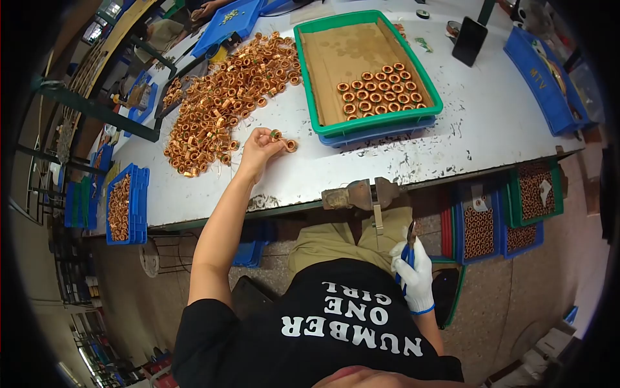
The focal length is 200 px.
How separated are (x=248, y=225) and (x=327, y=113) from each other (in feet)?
2.790

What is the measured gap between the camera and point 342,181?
1.368 feet

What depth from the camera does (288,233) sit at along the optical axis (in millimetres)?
1187

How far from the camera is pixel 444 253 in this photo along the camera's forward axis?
2.939 ft

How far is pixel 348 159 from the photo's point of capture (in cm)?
42.2

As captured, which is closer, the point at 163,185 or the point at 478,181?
the point at 163,185

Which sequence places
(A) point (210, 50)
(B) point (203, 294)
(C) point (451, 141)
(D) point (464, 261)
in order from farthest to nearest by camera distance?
1. (D) point (464, 261)
2. (A) point (210, 50)
3. (C) point (451, 141)
4. (B) point (203, 294)

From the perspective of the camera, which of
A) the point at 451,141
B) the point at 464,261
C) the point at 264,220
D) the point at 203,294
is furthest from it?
the point at 264,220

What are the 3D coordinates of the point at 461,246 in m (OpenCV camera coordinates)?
(0.658, 0.231, 0.684)

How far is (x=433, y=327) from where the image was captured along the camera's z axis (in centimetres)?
28.5

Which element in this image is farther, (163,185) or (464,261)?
(464,261)

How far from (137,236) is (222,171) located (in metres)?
0.492

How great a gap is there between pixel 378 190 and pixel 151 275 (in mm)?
1504

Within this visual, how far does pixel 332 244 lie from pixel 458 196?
27.29 inches

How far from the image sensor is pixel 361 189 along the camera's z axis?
0.320m

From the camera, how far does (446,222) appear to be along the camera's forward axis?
2.855 ft

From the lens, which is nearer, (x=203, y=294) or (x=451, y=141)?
(x=203, y=294)

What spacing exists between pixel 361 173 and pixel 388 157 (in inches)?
2.75

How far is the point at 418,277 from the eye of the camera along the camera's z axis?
285 mm

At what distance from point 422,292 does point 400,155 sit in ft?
0.921

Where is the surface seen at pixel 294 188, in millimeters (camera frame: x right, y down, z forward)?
(-43, -13, 441)

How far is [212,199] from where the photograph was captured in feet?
1.642

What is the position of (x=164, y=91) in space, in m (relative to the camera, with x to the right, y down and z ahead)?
(-0.767, -0.524, 0.701)
